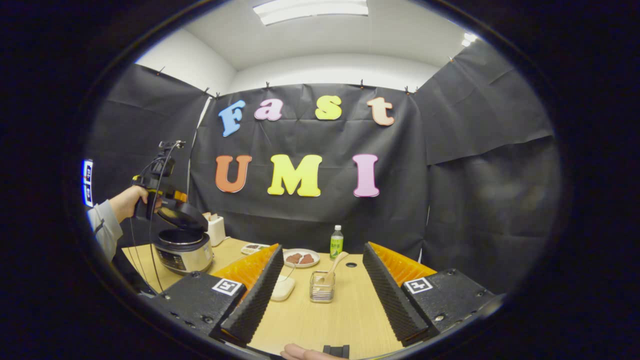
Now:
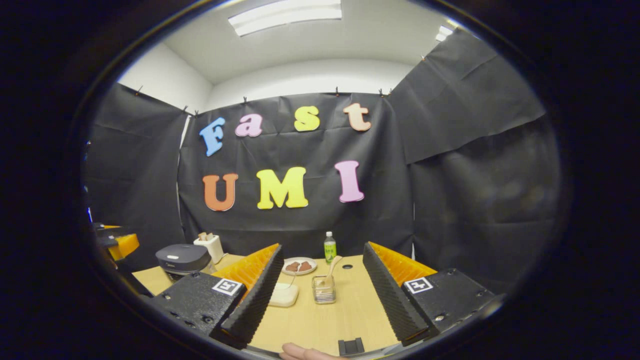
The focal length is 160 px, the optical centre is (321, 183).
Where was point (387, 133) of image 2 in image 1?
[410, 130]
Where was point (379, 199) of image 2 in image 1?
[394, 198]
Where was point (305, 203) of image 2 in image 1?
[317, 193]
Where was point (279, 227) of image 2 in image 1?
[287, 215]
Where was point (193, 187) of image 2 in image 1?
[205, 166]
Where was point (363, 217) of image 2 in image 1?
[375, 215]
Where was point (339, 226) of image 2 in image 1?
[349, 220]
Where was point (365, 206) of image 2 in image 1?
[379, 203]
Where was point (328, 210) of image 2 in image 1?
[340, 203]
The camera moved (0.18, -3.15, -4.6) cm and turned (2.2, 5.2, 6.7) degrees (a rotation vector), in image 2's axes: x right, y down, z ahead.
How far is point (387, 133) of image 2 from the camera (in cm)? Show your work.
In image 1: (410, 130)
Lens distortion: too large to triangulate
Depth ≈ 115.6 cm
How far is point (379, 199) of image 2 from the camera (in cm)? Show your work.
In image 1: (394, 198)
Lens distortion: small
Without the rotation = (394, 198) rotated by (-2.2, -5.2, -6.7) degrees = (379, 196)
Disparity in y = 196 - 199 = -3 px, too small to triangulate
Depth ≈ 109.4 cm
